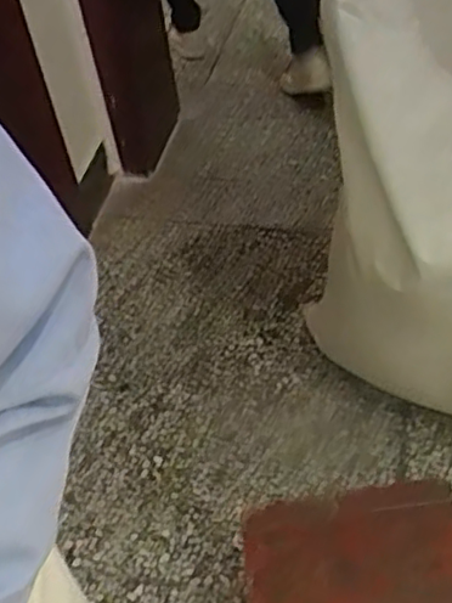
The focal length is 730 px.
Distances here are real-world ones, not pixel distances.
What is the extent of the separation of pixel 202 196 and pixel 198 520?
34.02 inches

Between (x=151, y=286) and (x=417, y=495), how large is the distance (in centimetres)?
85.0

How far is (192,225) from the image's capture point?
5.467 feet

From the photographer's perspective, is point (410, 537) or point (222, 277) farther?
point (222, 277)

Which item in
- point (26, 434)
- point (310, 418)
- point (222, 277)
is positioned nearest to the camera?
point (26, 434)

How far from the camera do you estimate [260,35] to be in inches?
79.50

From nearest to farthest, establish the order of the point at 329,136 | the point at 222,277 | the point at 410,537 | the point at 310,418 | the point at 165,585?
the point at 410,537, the point at 165,585, the point at 310,418, the point at 222,277, the point at 329,136

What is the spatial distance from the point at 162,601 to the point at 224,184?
0.995m

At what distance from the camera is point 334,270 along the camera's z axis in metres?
1.223

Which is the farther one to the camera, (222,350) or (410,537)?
(222,350)

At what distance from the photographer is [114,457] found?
52.46 inches

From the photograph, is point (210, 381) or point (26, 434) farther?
point (210, 381)

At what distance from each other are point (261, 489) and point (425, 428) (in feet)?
1.035

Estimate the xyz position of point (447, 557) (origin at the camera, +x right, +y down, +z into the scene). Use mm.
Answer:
(258, 298, 823)

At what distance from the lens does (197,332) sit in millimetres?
1491

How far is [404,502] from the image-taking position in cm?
89.6

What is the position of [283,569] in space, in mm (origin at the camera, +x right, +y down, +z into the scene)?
(67, 312, 836)

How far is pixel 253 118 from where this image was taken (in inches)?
76.39

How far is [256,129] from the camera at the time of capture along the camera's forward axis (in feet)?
6.213

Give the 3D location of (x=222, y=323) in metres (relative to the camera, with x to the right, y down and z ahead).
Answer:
(-0.005, 0.047, 1.501)

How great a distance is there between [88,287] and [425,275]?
79.3 centimetres

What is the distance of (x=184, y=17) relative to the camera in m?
2.067

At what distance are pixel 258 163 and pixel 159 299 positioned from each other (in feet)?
1.496
